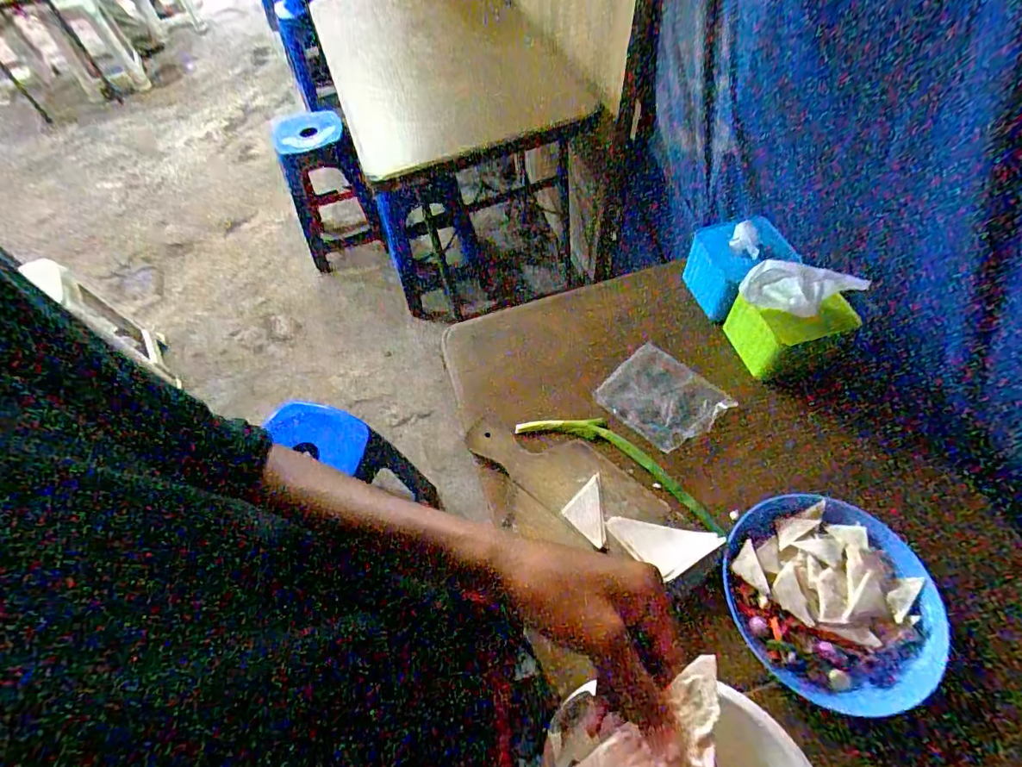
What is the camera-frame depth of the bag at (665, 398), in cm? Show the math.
Edges: (618, 365), (708, 431)
Actual size parallel to the image plane ~ 16.2 cm
Size in the image = sqrt((708 - 618)**2 + (431 - 365)**2) = 112 px
Focal length ~ 490 px
Depth = focal length * actual size / size in the image = 490 * 16.2 / 112 = 70.9 cm
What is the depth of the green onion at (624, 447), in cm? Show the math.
Edges: (515, 426), (723, 530)
Actual size parallel to the image plane ~ 31.9 cm
Size in the image = sqrt((723 - 515)**2 + (530 - 426)**2) = 233 px
Depth = focal length * actual size / size in the image = 490 * 31.9 / 233 = 67.1 cm
